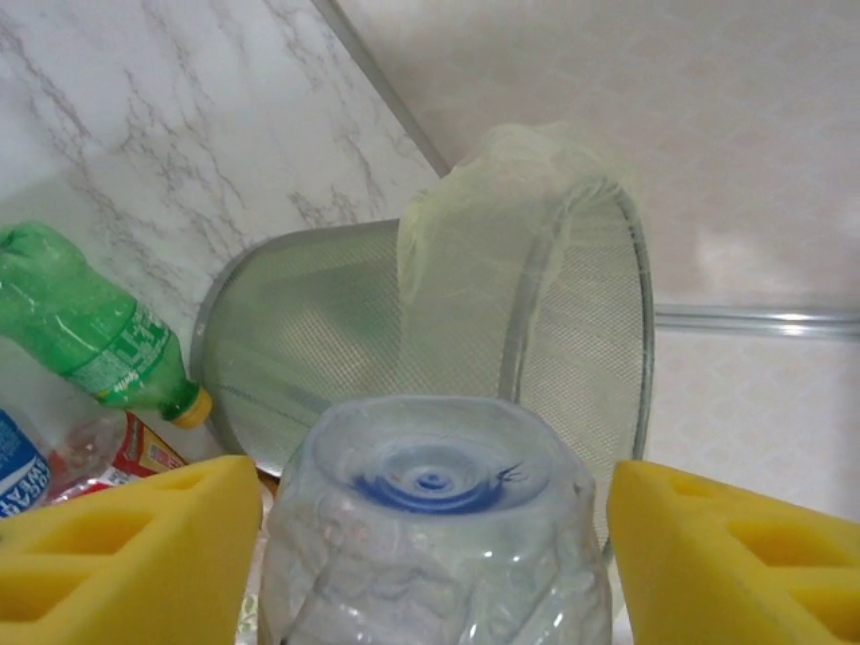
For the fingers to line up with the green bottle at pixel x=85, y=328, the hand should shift 7.6in to the left.
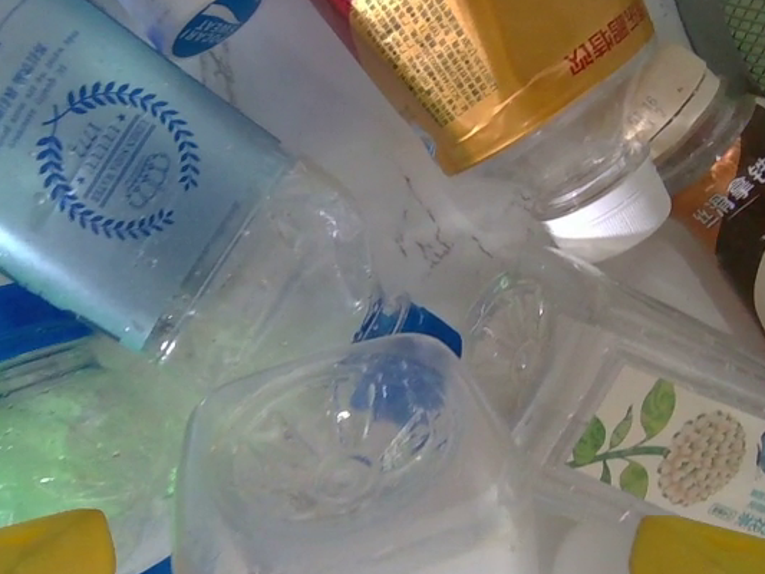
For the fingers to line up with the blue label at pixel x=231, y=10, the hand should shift 1.3in to the left.
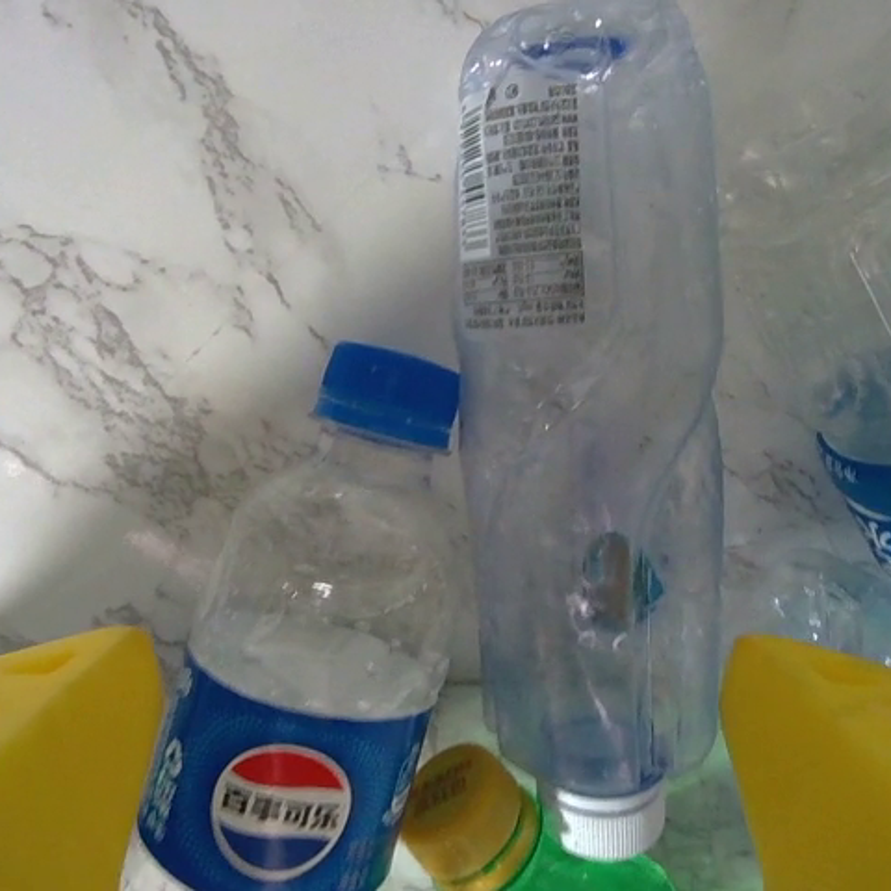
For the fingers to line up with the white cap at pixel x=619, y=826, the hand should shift 1.6in to the right.
